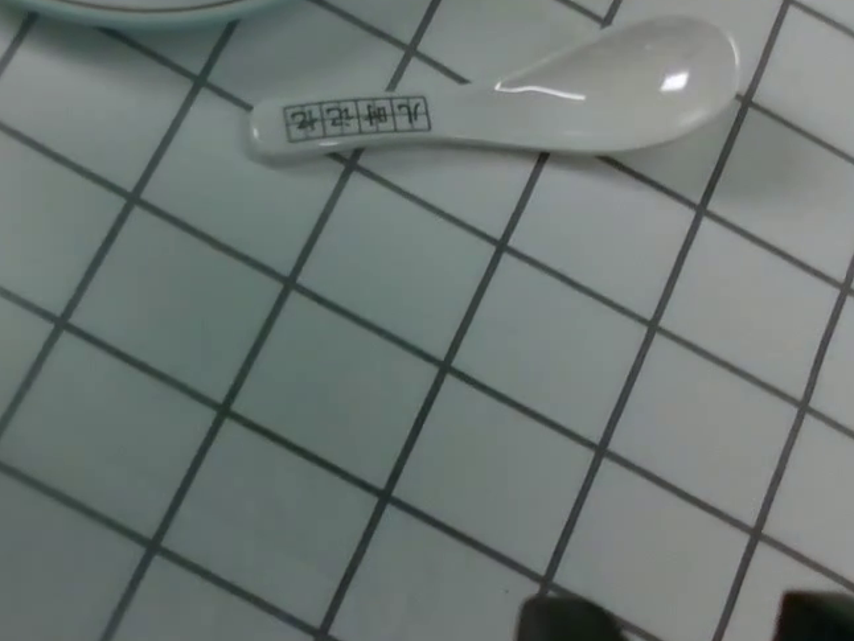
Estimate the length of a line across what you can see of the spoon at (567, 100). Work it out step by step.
Physical size: about 12.7 cm
Edge pixels: (282, 161), (738, 64)
Size in the image = sqrt((738 - 282)^2 + (161 - 64)^2) = 466 px
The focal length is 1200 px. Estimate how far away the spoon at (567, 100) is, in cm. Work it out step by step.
Distance from the camera = focal length * physical size / size in the image = 1200 * 12.7 / 466 = 32.7 cm
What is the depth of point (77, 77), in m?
0.328
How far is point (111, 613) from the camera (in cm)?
29.7
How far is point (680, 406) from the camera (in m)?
0.336
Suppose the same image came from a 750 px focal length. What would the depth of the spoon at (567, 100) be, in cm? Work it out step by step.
Distance from the camera = focal length * physical size / size in the image = 750 * 12.7 / 466 = 20.4 cm
